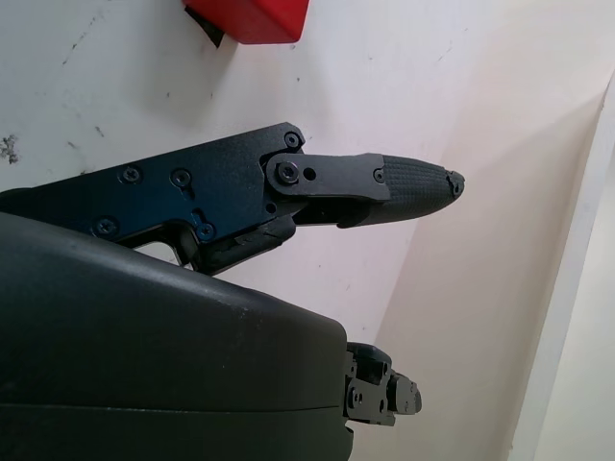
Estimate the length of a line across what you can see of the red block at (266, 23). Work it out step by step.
Actual size ~ 5.9 cm
Endpoints: (198, 23), (304, 23)
Size in pixels = 304 - 198 = 106 px
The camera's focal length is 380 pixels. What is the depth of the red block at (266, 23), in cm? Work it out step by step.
Distance from the camera = focal length * actual size / size in pixels = 380 * 5.9 / 106 = 21.2 cm
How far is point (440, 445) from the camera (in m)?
0.555
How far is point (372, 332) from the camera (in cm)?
61.2
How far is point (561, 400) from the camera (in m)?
0.570
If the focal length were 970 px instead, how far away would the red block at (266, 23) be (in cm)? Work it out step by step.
Distance from the camera = focal length * actual size / size in pixels = 970 * 5.9 / 106 = 54.0 cm
